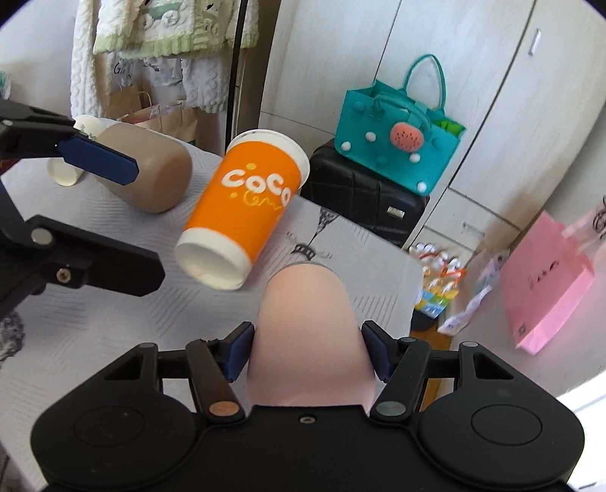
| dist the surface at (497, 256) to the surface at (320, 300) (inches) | 38.8 |
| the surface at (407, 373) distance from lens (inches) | 2.9 |
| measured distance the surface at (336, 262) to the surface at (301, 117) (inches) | 30.3 |
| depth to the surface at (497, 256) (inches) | 33.3 |
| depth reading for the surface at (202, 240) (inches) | 7.2 |
